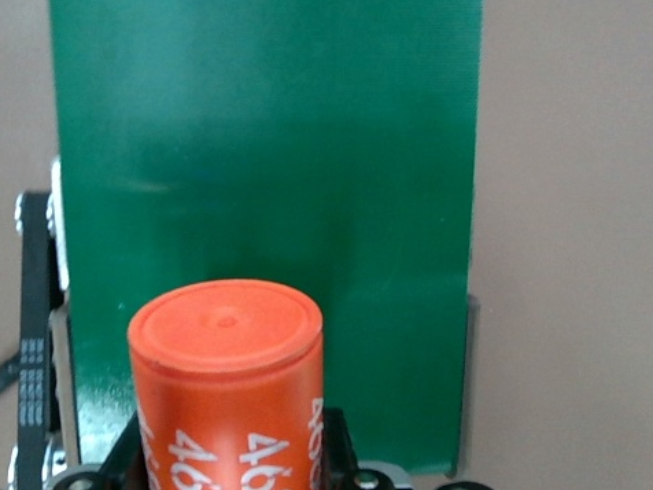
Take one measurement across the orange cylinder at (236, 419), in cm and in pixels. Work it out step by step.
Real size ≈ 4.2 cm
Edges: (140, 419), (321, 419)
Size in pixels = 321 − 140 = 181 px
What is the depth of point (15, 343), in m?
0.260
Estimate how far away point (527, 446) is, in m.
0.295
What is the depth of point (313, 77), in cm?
18.4
